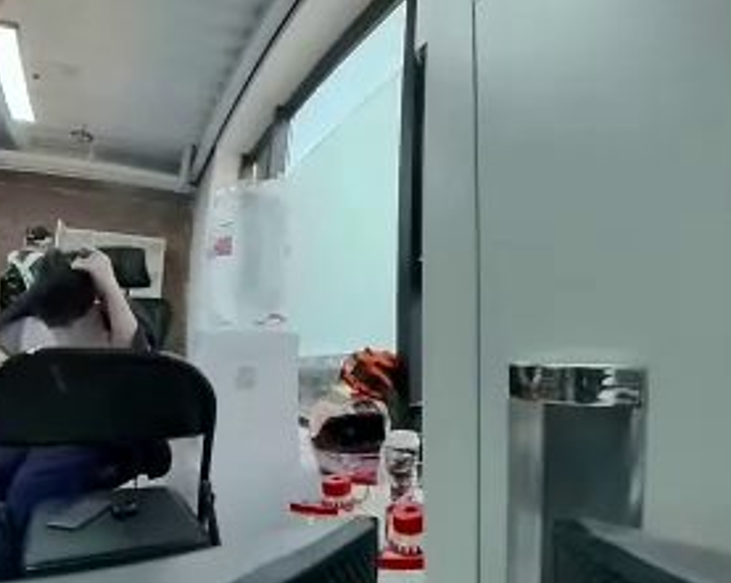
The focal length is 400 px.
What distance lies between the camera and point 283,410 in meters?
1.146

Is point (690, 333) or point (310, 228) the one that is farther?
point (310, 228)

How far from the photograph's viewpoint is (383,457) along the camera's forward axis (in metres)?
0.959

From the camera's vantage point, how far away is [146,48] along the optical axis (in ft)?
8.767

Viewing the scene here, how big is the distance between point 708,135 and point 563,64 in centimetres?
5.3

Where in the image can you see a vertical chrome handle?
[576, 455]

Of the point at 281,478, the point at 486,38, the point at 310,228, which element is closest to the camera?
the point at 486,38

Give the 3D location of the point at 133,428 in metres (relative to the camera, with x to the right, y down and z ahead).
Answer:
(-0.441, 0.243, 0.706)

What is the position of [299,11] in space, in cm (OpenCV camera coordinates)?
(-42.1, -153.1, 204.7)

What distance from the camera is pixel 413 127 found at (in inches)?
54.08

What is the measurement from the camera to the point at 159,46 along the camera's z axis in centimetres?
267.1

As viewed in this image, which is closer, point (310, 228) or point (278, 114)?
point (310, 228)

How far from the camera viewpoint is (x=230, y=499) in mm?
1071

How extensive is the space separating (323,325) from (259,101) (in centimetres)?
191.4

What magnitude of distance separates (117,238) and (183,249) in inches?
27.20

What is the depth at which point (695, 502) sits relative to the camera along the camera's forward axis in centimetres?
7.6

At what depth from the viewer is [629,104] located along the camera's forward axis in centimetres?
8.6

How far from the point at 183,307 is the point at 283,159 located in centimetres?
212.5
